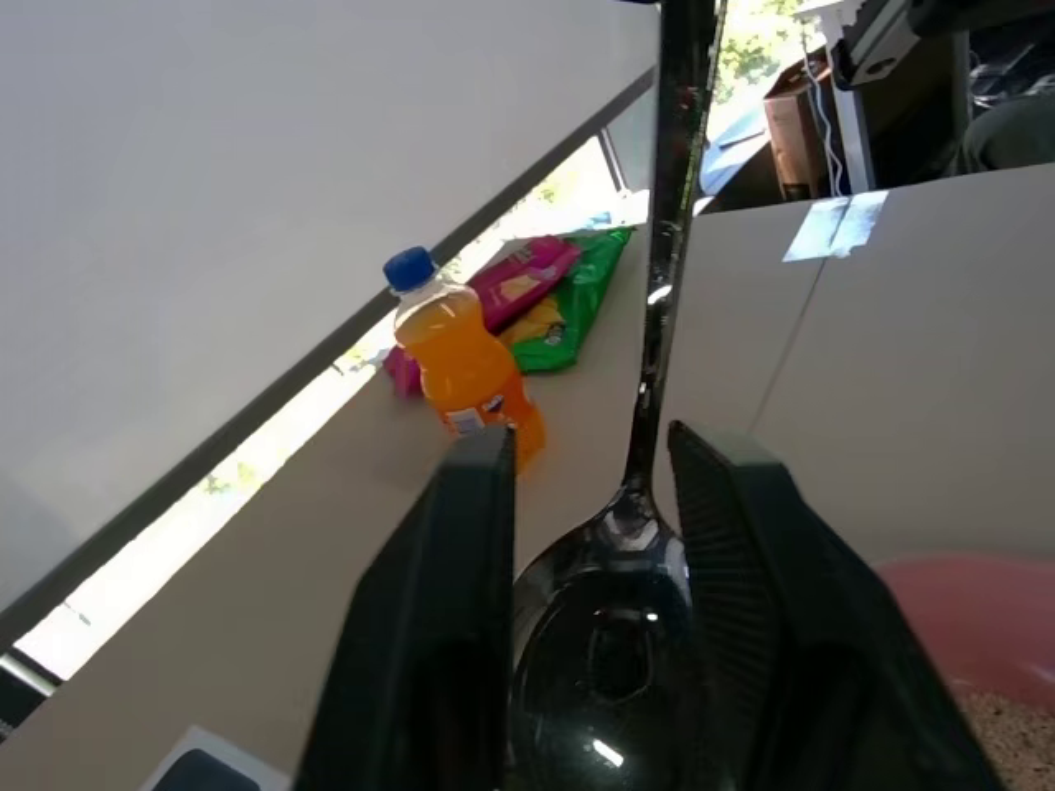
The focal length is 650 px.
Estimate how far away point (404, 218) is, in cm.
82.3
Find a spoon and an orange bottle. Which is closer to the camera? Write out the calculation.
Spoon: at (605, 696), depth: about 10.8 cm
Orange bottle: at (470, 378), depth: about 40.3 cm
Depths: 10.8 < 40.3
Closer: spoon
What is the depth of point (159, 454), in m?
0.63
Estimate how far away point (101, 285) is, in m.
0.59
